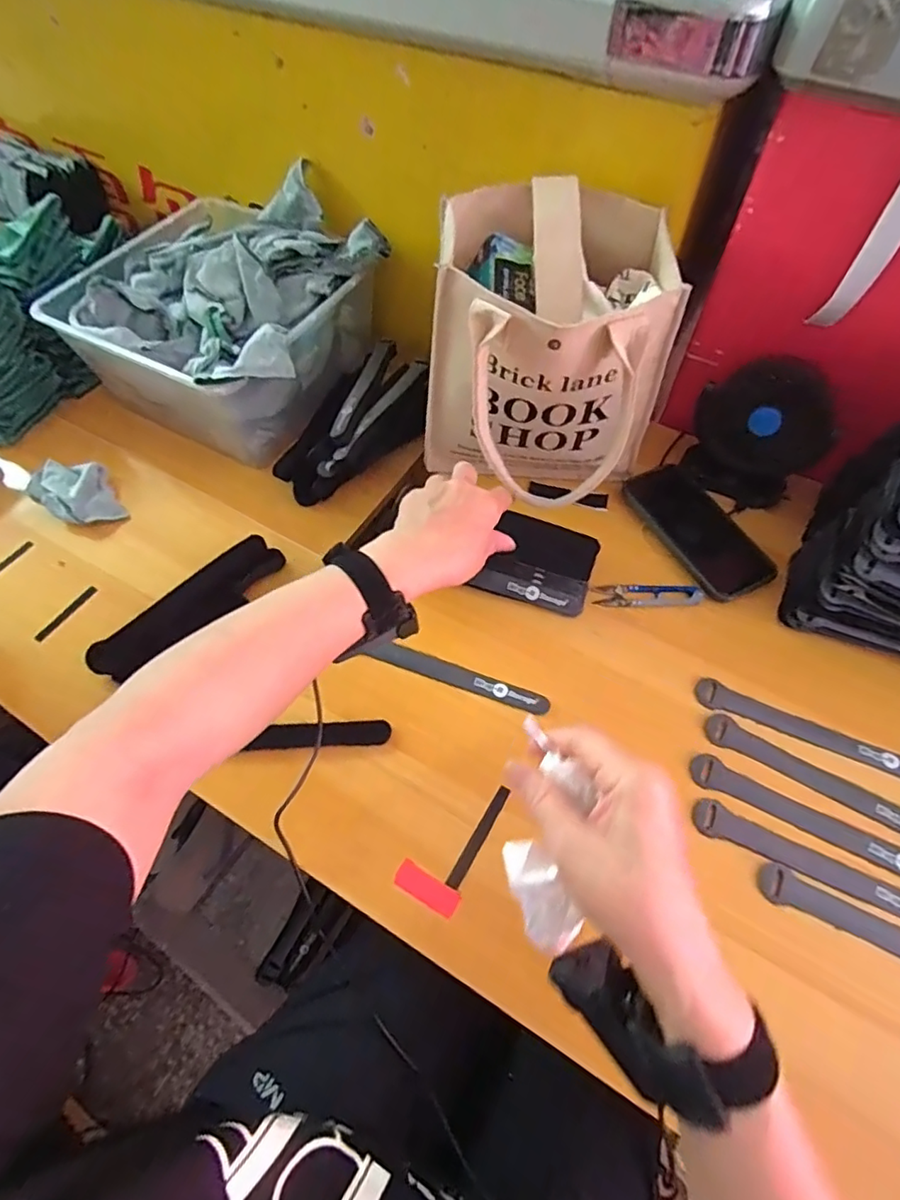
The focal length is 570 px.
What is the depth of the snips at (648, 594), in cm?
54.6
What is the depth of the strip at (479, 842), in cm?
44.0
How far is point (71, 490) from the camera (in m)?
0.645
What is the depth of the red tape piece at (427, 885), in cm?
42.3
